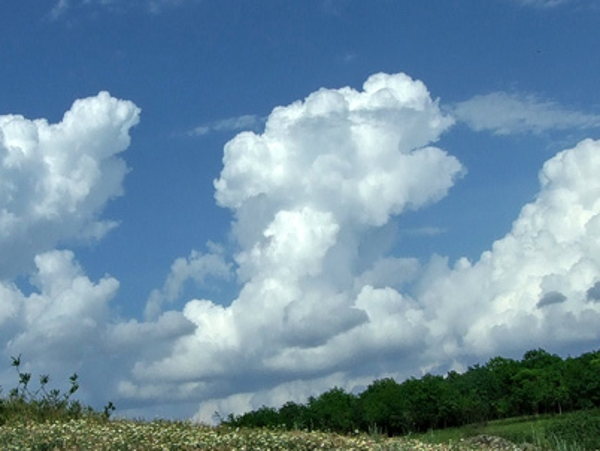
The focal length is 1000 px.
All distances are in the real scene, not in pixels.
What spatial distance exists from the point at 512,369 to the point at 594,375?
3648 millimetres

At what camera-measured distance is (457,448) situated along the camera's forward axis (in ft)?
63.6

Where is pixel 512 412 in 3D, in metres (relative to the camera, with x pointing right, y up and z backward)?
(9.29, -8.26, -44.77)

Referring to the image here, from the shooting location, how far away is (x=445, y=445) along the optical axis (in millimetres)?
20543

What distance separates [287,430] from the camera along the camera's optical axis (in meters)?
22.0

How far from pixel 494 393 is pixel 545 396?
2.13 metres

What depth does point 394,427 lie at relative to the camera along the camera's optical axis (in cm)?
3913

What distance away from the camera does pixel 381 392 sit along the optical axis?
4127 cm

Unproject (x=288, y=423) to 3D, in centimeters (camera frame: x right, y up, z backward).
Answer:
(-35, -597, -3007)

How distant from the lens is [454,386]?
43538 millimetres

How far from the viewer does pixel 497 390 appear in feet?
149

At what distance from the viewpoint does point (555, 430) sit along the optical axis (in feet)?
88.7

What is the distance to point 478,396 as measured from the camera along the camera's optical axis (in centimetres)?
4323

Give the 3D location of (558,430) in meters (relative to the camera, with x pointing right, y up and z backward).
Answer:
(6.79, -5.43, -26.97)
